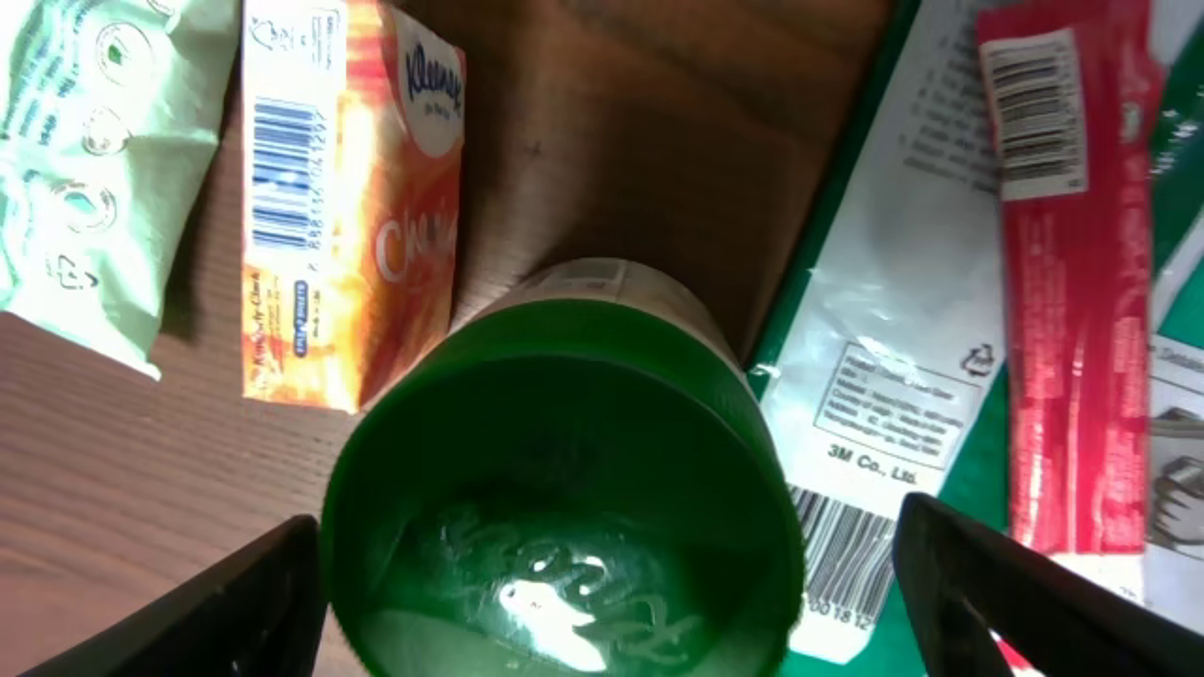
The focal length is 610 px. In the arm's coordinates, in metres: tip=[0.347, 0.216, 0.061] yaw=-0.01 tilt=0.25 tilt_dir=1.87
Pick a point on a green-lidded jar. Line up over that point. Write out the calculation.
Green-lidded jar: pixel (561, 538)
Where the gripper would land: (594, 558)
Offset right in the image ≈ -0.003 m
Offset up in the image ≈ 0.011 m
Image right, in the arm's axes = (cos(yaw), sin(yaw)) = (cos(-0.01), sin(-0.01)) = (1.000, -0.010)
Image up, in the arm's axes = (-sin(yaw), cos(yaw)) = (0.010, 1.000)
Move = offset right · image right + offset up · image up = -0.003 · (1.000, -0.010) + 0.011 · (0.010, 1.000) = (-0.003, 0.011) m
Goal = tip + move = (0.347, 0.216) + (-0.003, 0.011) = (0.344, 0.227) m
Length of the move = √((-0.003)² + 0.011²) = 0.011 m
Already lined up (within 0.02 m)? 0.011 < 0.02, so yes
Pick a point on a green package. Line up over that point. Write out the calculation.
Green package: pixel (119, 62)
Where the gripper would land: (594, 558)
Offset right in the image ≈ -0.105 m
Offset up in the image ≈ 0.085 m
Image right, in the arm's axes = (cos(yaw), sin(yaw)) = (cos(-0.01), sin(-0.01)) = (1.000, -0.010)
Image up, in the arm's axes = (-sin(yaw), cos(yaw)) = (0.010, 1.000)
Move = offset right · image right + offset up · image up = -0.105 · (1.000, -0.010) + 0.085 · (0.010, 1.000) = (-0.104, 0.086) m
Goal = tip + move = (0.347, 0.216) + (-0.104, 0.086) = (0.243, 0.302) m
Length of the move = √((-0.104)² + 0.086²) = 0.135 m
Already lined up (within 0.02 m)? 0.135 ≥ 0.02, so no
